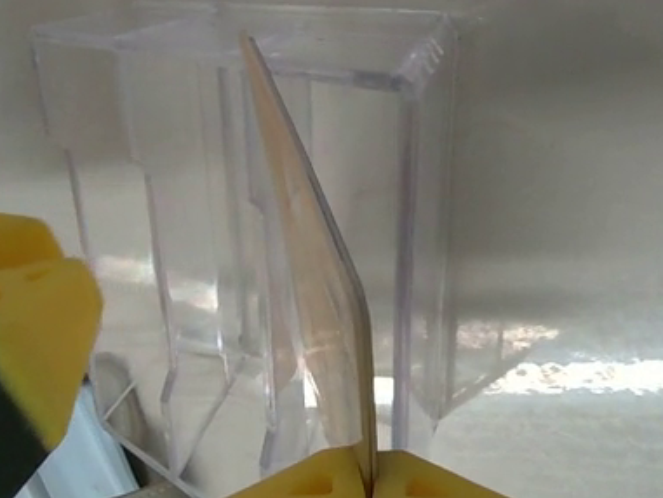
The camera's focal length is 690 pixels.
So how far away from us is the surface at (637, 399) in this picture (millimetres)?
Its depth is about 149mm.
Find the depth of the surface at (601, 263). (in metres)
Maybe 0.143m.
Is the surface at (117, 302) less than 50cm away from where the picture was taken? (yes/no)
Yes.
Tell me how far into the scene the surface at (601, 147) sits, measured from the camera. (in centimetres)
I'd say 13.4cm.
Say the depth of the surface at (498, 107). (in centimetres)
Close to 14.3cm.
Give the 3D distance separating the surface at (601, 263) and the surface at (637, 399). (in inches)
It comes to 1.3in.
